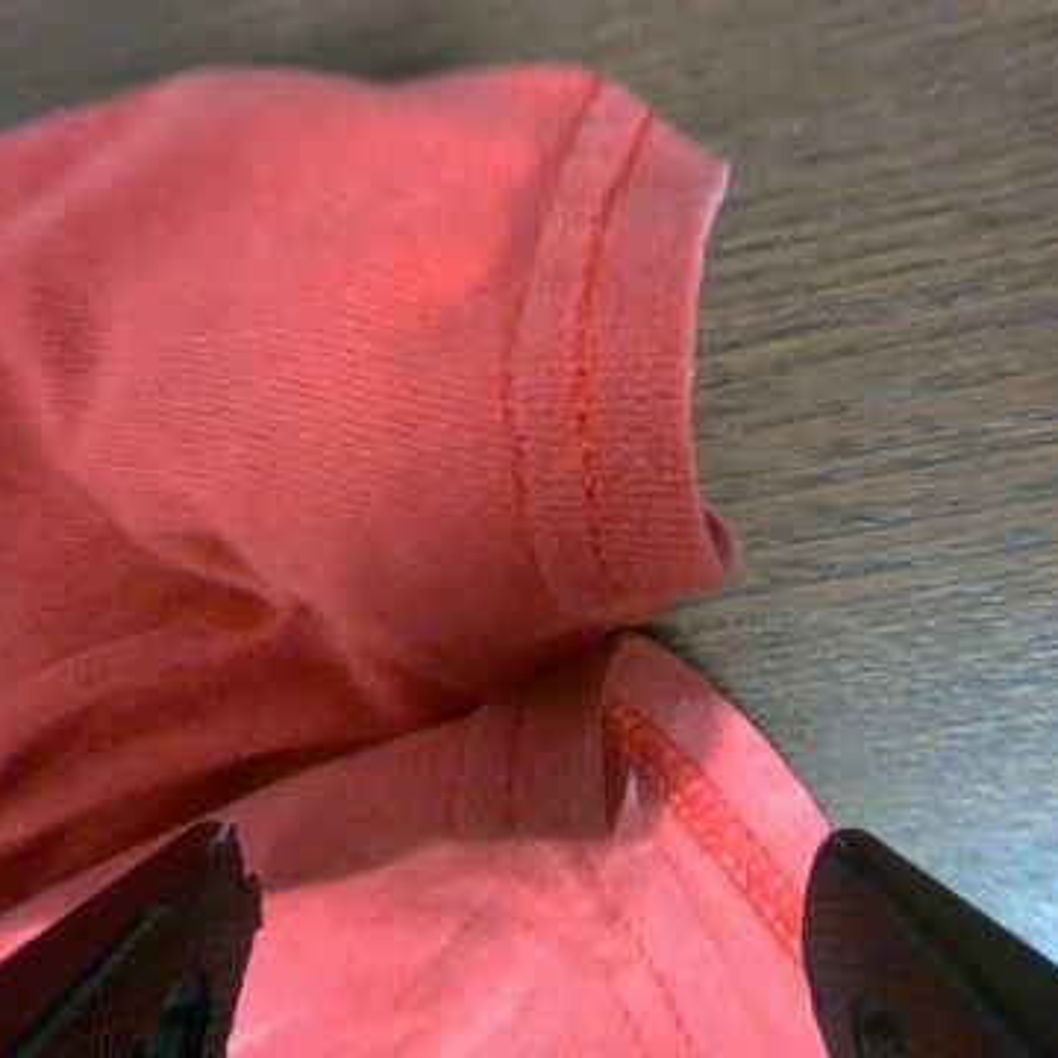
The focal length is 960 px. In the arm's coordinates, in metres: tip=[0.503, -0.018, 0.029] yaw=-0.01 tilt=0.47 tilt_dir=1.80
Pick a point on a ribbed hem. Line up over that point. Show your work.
Ribbed hem: pixel (577, 474)
Spot straight below the gripper: (547, 815)
Offset right in the image ≈ 0.004 m
Offset up in the image ≈ 0.041 m
Image right, in the arm's axes = (cos(yaw), sin(yaw)) = (cos(-0.01), sin(-0.01)) = (1.000, -0.010)
Image up, in the arm's axes = (-sin(yaw), cos(yaw)) = (0.010, 1.000)
Move = offset right × image right + offset up × image up = 0.004 × (1.000, -0.010) + 0.041 × (0.010, 1.000) = (0.004, 0.041) m
Target = tip + move = (0.503, -0.018) + (0.004, 0.041) = (0.507, 0.023) m
Distance to move = √(0.004² + 0.041²) = 0.041 m
Lined up before moving (within 0.02 m)? 0.041 ≥ 0.02, so no
